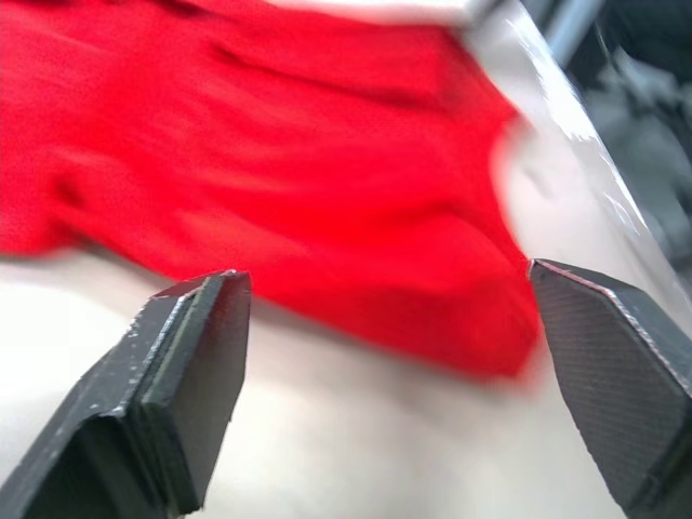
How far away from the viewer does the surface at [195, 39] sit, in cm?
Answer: 21.6 centimeters
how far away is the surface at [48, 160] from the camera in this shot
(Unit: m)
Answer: 0.138 meters
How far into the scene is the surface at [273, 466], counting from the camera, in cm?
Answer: 9.9 centimeters
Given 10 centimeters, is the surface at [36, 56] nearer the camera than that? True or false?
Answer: False
